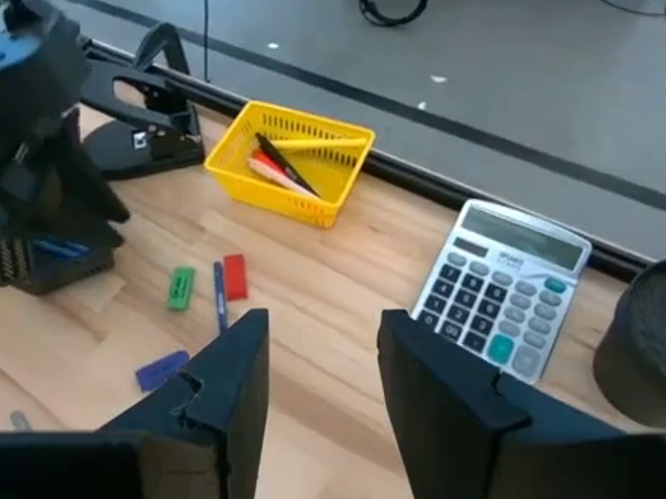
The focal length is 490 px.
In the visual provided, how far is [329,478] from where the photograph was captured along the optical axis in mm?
391

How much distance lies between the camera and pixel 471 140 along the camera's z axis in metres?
1.75

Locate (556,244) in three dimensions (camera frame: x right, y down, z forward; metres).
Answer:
(0.202, -0.004, 0.472)

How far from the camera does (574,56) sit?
201.4 cm

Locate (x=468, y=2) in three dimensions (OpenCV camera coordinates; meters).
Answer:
(0.596, -1.105, 2.248)

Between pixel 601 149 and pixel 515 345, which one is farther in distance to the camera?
pixel 601 149

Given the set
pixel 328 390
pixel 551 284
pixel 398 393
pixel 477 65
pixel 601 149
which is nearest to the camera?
pixel 398 393

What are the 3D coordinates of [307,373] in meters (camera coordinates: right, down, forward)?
(-0.024, 0.111, 0.439)

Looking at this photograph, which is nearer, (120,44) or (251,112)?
(251,112)

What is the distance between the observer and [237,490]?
70mm

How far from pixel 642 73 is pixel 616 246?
71.60 inches

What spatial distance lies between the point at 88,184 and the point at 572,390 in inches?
16.46

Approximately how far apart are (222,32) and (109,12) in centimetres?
62.0

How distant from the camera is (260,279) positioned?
492 millimetres

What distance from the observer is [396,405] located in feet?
0.31

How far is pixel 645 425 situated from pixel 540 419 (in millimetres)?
438

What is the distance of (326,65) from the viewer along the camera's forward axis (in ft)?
6.56

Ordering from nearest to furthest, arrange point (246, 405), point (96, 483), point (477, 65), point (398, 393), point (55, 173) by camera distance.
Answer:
point (96, 483), point (246, 405), point (398, 393), point (55, 173), point (477, 65)

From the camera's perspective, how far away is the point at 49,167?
0.28m

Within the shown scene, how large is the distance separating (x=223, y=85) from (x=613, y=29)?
1610mm

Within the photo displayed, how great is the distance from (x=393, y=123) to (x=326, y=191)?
1328 millimetres

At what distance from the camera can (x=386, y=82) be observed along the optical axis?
193.0cm
